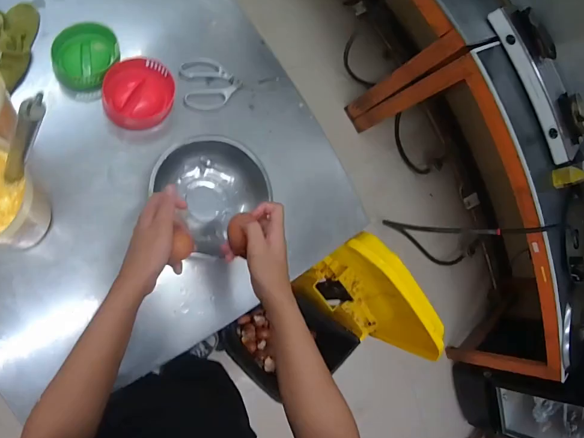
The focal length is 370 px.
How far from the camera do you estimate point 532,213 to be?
124.9cm

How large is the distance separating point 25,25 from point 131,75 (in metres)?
0.248

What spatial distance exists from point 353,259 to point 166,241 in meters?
0.700

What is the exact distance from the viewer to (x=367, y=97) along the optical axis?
1.647 m

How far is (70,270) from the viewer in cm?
50.8

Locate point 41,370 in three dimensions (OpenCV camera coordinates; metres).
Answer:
(-0.390, 0.247, 0.459)

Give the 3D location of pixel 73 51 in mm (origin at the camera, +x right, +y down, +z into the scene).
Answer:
(-367, -313, 532)

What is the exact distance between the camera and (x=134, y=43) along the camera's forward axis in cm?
60.2

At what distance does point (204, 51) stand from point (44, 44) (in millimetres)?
313

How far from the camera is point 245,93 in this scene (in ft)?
2.244

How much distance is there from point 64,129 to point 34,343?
0.370 metres

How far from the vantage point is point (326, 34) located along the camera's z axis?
184.5 cm

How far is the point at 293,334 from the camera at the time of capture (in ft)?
1.506

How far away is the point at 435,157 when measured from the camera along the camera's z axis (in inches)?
78.62

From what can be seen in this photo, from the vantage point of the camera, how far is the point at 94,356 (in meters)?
0.331

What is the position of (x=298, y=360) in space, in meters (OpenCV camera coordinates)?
(0.014, 0.176, 0.447)
